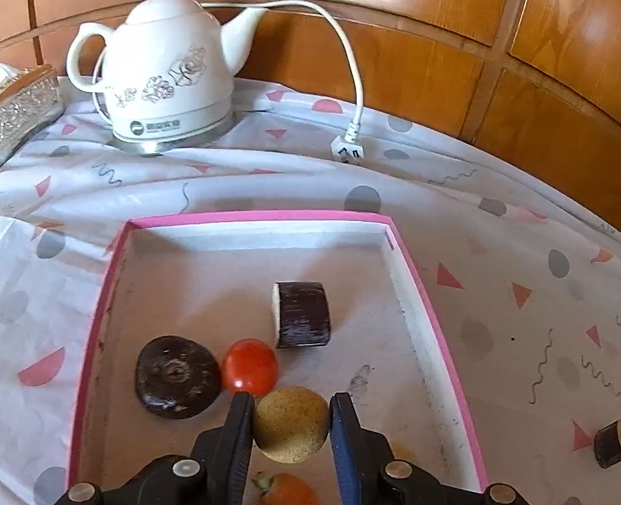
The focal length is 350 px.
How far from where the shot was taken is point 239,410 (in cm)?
9.7

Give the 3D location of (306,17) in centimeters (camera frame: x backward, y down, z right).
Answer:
(-36.1, -29.5, 0.1)

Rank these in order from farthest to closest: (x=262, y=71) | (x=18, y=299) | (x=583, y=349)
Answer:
(x=262, y=71)
(x=583, y=349)
(x=18, y=299)

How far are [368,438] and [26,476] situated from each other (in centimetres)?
18.2

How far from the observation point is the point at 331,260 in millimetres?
246

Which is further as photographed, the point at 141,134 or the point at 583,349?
the point at 141,134

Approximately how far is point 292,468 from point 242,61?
0.382 m

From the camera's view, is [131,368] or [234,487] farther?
[131,368]

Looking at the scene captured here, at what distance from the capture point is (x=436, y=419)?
170mm

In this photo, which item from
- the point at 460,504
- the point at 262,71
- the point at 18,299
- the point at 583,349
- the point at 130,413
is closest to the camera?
the point at 460,504

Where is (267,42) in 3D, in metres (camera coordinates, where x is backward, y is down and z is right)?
(-0.395, -0.279, -0.051)

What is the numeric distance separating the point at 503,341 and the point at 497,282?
63 mm

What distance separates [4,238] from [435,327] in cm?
35.9

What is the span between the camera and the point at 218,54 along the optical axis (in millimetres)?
315

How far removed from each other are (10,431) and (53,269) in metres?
0.129

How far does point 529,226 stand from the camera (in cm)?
30.6

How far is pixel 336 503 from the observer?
134 millimetres

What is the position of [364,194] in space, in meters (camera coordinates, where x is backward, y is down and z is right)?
(-0.287, -0.049, 0.044)

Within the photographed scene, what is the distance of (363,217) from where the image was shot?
0.245m

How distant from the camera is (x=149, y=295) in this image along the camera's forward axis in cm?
20.6

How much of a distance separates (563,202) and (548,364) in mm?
275

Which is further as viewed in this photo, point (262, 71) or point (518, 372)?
point (262, 71)

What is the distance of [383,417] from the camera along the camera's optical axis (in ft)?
0.556
